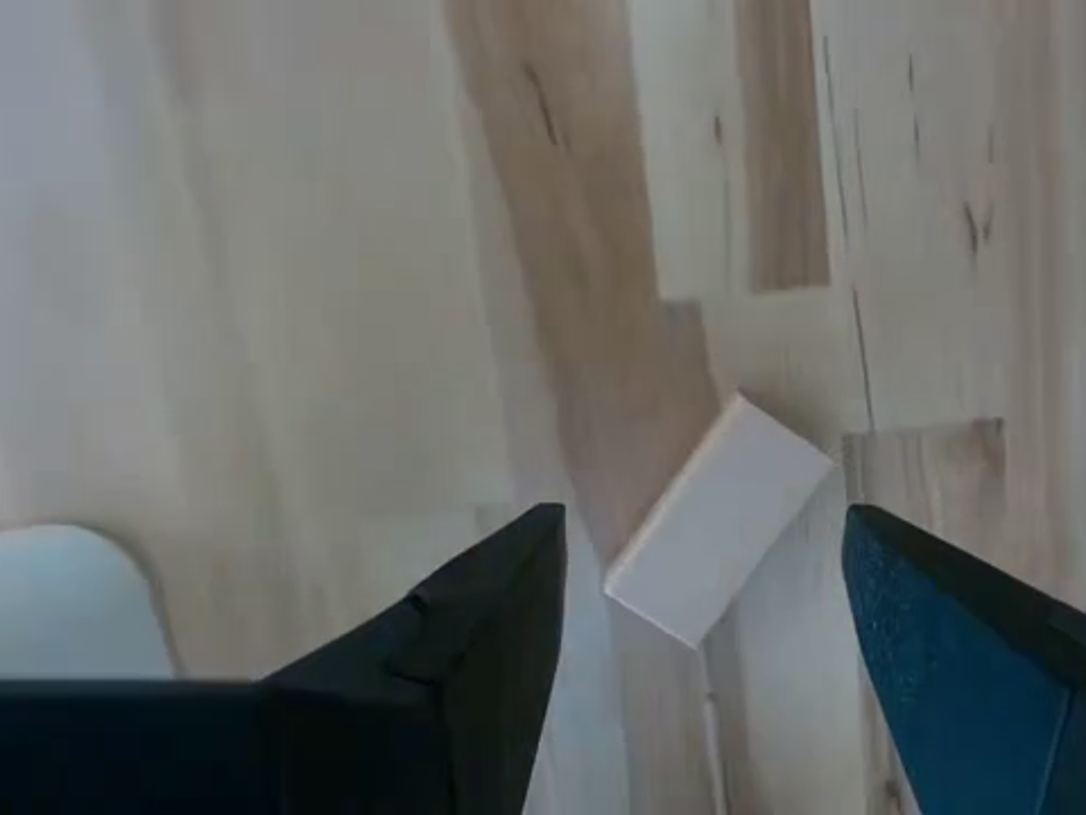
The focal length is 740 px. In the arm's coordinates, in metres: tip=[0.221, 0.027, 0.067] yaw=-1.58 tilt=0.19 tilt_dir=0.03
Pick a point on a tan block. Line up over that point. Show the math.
Tan block: at (718, 519)
Spot straight below the gripper: (694, 439)
Gap right in the picture: about 0.006 m
Gap up in the picture: about -0.019 m
Picture right, in the arm's axes = (cos(yaw), sin(yaw)) = (cos(-1.58), sin(-1.58)) = (-0.009, -1.000)
Picture up, in the arm's axes = (-sin(yaw), cos(yaw)) = (1.000, -0.009)
Move = gap right * picture right + gap up * picture up = 0.006 * (-0.009, -1.000) + (-0.019) * (1.000, -0.009) = (-0.019, -0.006) m
Goal = tip + move = (0.221, 0.027) + (-0.019, -0.006) = (0.202, 0.021) m
Distance to move = sqrt((-0.019)^2 + (-0.006)^2) = 0.01992 m
Lined up already (within 0.02 m)? 0.01992 < 0.02, so yes
